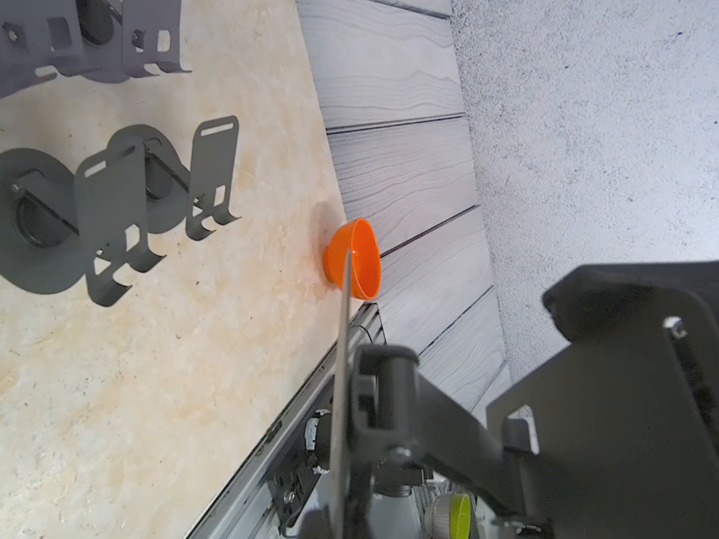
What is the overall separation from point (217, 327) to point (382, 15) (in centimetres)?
49.9

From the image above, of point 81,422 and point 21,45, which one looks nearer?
point 21,45

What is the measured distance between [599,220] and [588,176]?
0.235 feet

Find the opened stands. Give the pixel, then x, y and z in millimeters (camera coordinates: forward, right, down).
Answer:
(106, 205), at (236, -140, -32)

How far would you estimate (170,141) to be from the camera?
1.221 ft

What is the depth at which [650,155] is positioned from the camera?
72.1 cm

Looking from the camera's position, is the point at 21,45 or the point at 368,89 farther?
the point at 368,89

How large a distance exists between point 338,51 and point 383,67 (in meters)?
0.071

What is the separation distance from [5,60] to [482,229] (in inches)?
29.17

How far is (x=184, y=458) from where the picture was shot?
35.4 cm

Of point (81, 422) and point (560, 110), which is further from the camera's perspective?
point (560, 110)

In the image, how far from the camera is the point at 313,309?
0.588m

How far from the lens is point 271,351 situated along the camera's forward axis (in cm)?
48.7

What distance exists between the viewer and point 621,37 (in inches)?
26.79

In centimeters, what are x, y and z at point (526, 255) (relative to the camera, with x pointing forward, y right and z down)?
(83.2, 29.2, -2.3)

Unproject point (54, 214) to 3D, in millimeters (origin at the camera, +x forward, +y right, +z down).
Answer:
(261, -188, -31)

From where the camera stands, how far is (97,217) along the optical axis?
0.233 metres

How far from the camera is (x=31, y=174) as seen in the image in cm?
24.6
